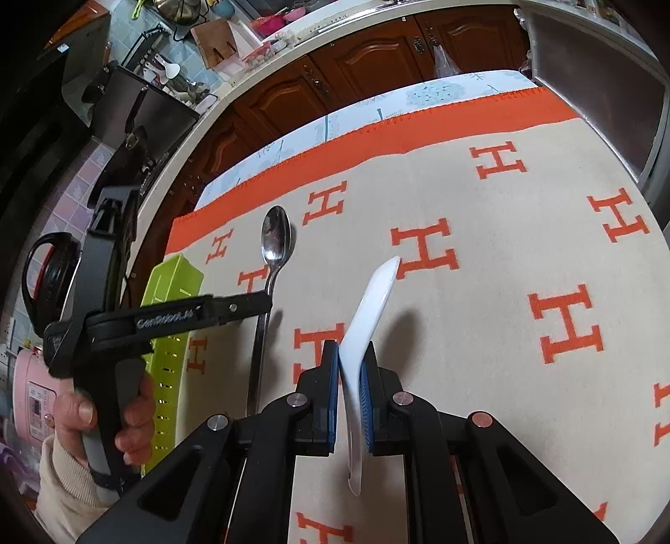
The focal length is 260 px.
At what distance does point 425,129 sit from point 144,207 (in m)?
0.59

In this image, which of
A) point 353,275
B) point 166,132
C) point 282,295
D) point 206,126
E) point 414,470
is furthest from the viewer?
point 166,132

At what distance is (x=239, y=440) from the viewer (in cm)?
6.2

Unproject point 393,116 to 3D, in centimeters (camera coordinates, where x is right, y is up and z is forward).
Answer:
(6.1, 22.4, 27.8)

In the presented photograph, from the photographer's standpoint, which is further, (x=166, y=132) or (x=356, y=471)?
(x=166, y=132)

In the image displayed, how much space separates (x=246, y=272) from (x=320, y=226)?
99 millimetres

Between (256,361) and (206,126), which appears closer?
(256,361)

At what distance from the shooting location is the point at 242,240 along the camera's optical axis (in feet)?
0.97

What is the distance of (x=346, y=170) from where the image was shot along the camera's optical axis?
0.26 metres

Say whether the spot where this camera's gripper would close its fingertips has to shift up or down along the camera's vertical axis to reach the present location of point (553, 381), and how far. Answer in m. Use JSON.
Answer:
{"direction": "down", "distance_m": 0.018}

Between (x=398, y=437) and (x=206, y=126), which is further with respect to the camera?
(x=206, y=126)

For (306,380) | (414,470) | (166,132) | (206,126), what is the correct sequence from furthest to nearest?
(166,132) → (206,126) → (306,380) → (414,470)

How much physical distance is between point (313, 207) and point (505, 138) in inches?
8.28

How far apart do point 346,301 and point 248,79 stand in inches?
36.27

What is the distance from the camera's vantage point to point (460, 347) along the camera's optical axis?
14.2 cm

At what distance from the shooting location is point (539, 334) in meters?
0.12

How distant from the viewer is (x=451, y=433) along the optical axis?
6.4 centimetres

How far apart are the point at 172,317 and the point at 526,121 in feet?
1.14

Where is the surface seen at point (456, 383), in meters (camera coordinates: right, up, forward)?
(0.065, -0.057, 0.134)

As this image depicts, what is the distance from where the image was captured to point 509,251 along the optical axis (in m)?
0.15

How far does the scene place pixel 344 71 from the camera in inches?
24.84

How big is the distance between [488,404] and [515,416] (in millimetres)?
19

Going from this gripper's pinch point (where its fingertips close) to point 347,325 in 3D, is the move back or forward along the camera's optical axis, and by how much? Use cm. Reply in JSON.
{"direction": "forward", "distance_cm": 5.4}

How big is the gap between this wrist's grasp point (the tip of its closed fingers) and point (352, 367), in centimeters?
2.6

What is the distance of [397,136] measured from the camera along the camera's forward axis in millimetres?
247

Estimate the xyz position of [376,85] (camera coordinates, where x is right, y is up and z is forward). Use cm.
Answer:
(10.1, 69.6, 67.9)

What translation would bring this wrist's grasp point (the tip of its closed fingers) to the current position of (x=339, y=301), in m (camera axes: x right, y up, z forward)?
(-0.007, 0.026, 0.066)
